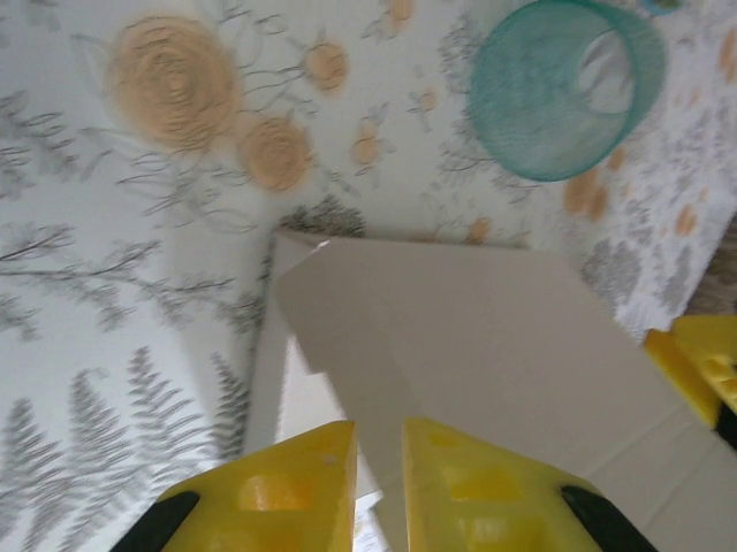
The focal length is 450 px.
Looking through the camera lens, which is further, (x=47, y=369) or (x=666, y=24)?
(x=666, y=24)

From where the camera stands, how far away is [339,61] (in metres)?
0.176

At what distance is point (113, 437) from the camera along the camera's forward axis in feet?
0.548

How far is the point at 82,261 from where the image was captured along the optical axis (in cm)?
14.1

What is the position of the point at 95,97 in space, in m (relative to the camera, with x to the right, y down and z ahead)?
(-0.081, -0.052, 0.129)

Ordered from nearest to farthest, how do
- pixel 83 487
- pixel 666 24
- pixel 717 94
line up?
pixel 83 487 → pixel 666 24 → pixel 717 94

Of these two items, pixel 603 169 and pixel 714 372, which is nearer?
pixel 714 372

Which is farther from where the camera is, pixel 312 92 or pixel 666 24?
pixel 666 24

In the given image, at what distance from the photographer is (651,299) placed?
0.553m

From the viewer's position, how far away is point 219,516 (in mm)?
59

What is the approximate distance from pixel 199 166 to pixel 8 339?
0.261 ft

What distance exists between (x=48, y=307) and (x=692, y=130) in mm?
554

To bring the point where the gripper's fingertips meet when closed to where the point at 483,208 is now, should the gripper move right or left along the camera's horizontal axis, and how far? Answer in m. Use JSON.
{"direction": "right", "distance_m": 0.064}

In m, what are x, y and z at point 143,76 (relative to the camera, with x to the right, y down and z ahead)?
(-0.070, -0.061, 0.135)

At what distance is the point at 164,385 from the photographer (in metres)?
0.173

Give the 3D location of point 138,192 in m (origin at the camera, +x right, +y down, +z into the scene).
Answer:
(-0.076, -0.027, 0.145)

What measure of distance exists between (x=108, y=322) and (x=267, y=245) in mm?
63

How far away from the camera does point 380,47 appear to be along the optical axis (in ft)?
0.609

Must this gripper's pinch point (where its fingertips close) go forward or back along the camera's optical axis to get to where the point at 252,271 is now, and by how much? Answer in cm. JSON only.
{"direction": "forward", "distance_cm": 8.8}

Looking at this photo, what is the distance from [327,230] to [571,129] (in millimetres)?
169

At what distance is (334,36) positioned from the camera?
0.560 feet

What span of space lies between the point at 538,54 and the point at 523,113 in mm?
32

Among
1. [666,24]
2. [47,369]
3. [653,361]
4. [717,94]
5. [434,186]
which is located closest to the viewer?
[47,369]

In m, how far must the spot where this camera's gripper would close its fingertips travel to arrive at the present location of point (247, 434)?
0.134

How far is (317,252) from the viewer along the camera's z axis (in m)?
0.176

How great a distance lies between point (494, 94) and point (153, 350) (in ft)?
0.668

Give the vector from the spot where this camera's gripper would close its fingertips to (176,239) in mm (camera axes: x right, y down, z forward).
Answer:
(-71, -47, 64)
